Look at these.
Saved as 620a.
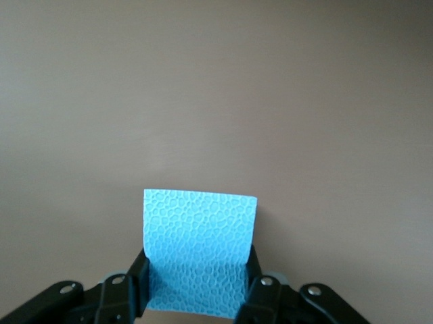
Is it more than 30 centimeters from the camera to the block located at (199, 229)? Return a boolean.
false
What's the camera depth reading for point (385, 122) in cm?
22.7 centimeters
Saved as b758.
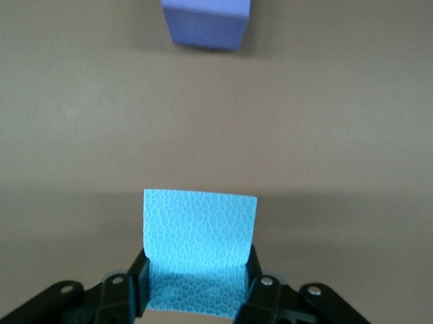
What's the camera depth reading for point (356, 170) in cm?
25.1 centimeters
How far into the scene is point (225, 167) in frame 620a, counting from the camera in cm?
22.6 centimeters
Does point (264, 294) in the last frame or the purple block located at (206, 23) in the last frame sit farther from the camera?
the purple block located at (206, 23) in the last frame
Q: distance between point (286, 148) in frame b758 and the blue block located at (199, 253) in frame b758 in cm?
14.1 centimeters
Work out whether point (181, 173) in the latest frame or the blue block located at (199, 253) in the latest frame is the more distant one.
point (181, 173) in the latest frame
